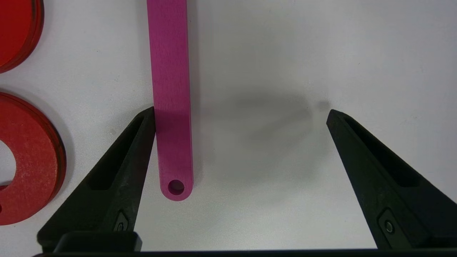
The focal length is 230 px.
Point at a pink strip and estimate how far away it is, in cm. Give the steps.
Location: (167, 11)
Edge pixels: (153, 100), (189, 99)
Span in pixels = √((189 - 153)² + (100 - 99)²) = 36 px
True span ≈ 1.7 cm
Distance from the camera = focal length × true span / span in pixels = 230 × 1.7 / 36 = 10.9 cm
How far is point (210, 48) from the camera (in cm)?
10.7
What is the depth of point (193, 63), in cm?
10.9
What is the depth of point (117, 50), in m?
0.10
